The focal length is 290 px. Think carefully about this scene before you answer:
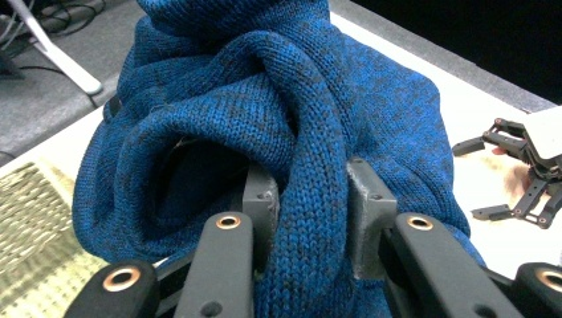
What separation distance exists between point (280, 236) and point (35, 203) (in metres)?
0.30

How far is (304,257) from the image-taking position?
72 millimetres

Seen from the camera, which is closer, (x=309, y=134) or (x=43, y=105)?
(x=309, y=134)

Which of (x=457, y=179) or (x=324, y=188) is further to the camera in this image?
(x=457, y=179)

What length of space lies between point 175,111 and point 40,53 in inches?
70.18

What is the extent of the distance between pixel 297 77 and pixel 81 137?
411mm

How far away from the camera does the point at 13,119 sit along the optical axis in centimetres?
117.2

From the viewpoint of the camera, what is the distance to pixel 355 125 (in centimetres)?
9.6

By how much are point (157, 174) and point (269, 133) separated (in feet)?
0.14

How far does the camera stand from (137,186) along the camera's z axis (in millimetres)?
93

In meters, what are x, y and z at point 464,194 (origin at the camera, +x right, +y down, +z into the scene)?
(0.255, 0.049, 0.393)

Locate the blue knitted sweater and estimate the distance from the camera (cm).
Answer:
[279,125], 8.5 cm

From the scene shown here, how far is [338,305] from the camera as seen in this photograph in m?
0.08

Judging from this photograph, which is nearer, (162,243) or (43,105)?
(162,243)

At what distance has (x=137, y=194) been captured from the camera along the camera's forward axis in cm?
9.4

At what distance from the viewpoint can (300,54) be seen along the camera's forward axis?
85 millimetres

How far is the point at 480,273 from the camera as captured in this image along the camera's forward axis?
5.6 cm

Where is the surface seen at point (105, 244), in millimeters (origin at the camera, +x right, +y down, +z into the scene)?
(-72, 36, 118)
